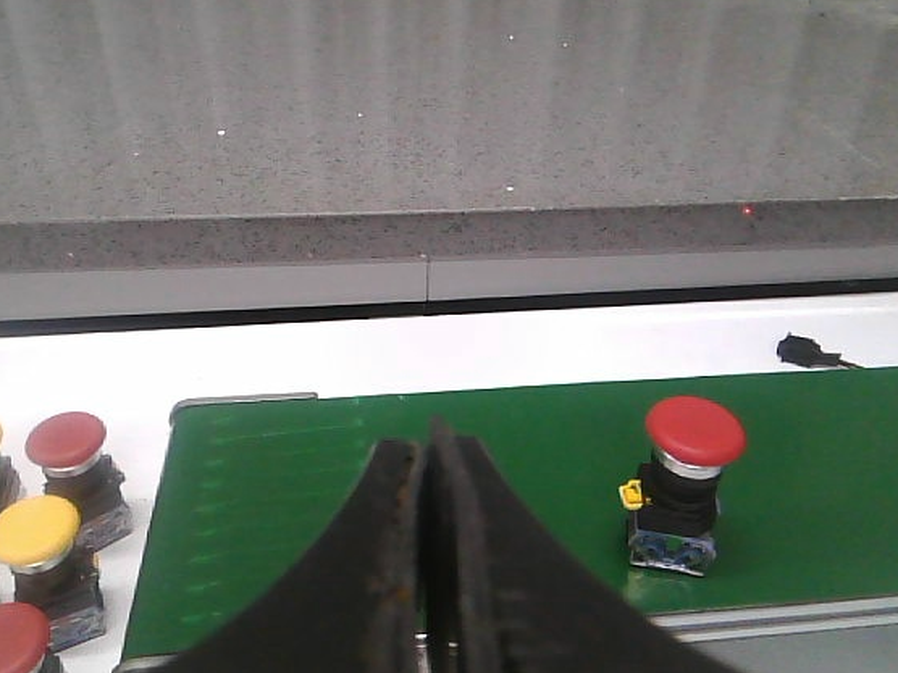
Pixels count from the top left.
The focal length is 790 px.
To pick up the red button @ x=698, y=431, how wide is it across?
1.5 inches.
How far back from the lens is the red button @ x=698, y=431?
13.0 inches.
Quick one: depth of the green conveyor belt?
15.4 inches.
